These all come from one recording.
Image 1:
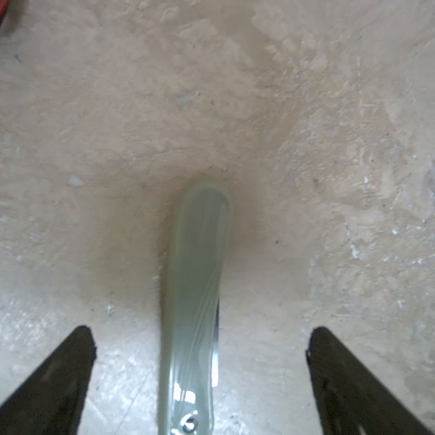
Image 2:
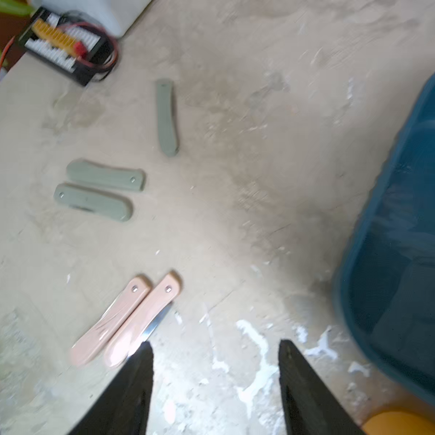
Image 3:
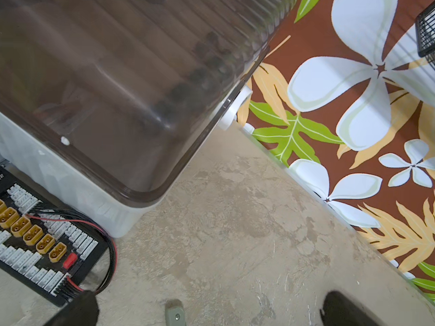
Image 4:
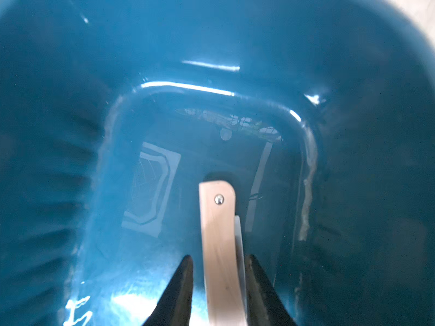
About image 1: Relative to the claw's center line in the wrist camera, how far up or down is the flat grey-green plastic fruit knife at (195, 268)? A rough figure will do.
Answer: up by 5 millimetres
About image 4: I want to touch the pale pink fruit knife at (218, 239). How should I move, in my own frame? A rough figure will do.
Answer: right by 0 millimetres; up by 17 millimetres; forward by 1 millimetre
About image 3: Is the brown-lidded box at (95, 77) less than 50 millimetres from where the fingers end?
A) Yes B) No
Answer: B) No
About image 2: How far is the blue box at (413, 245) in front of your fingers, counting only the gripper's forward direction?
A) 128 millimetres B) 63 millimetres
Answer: A) 128 millimetres
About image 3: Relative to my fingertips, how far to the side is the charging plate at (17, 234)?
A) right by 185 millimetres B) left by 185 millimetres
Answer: B) left by 185 millimetres
